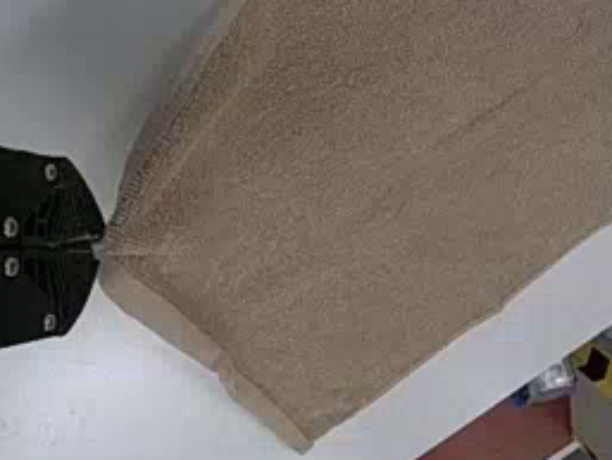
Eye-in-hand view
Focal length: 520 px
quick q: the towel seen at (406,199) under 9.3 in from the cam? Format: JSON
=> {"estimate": false}
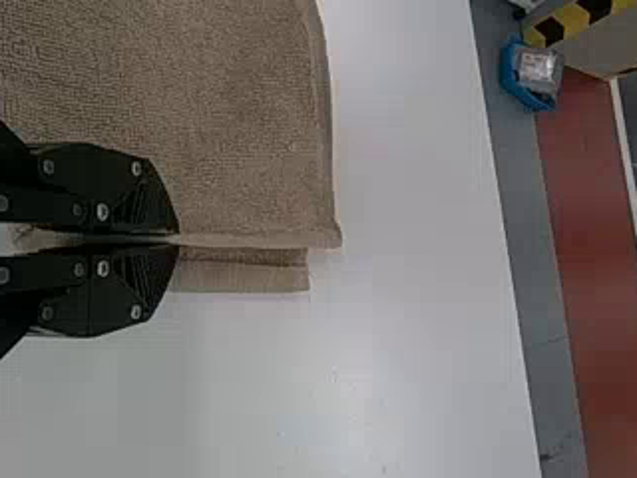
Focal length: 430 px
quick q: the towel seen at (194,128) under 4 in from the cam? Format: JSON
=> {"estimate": false}
